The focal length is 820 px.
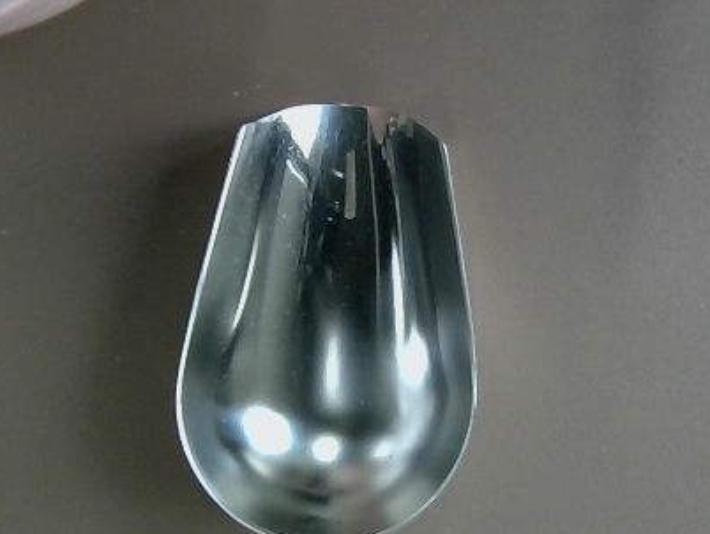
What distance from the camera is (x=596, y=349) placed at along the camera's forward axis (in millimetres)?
297

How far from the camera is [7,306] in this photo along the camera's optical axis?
0.315 m

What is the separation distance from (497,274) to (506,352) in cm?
2.9

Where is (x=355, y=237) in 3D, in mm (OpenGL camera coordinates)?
(0, 10, -285)

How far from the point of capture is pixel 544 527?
1.002 feet

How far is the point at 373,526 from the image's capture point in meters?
0.262

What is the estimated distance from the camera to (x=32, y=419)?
1.046ft

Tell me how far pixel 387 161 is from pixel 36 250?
0.135 metres

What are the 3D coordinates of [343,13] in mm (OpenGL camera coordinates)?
(-4, 89, -293)

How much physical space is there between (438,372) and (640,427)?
8.7 centimetres

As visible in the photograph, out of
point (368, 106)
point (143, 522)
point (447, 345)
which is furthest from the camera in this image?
point (143, 522)

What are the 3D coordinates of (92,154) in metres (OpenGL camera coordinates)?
(-0.094, 0.040, -0.306)

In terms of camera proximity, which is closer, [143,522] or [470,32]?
[470,32]

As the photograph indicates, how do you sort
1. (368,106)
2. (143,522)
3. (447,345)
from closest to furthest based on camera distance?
(447,345) → (368,106) → (143,522)

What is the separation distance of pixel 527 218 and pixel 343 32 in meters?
0.093

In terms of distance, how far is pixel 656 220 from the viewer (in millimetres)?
290

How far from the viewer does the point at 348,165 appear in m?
0.287

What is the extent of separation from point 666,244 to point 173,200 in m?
0.180

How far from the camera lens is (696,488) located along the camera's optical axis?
0.299 meters

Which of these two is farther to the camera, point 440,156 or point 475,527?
point 475,527

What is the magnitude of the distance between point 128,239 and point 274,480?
104mm

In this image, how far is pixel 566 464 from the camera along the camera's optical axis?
0.991 feet

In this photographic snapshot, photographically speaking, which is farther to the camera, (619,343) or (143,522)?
(143,522)
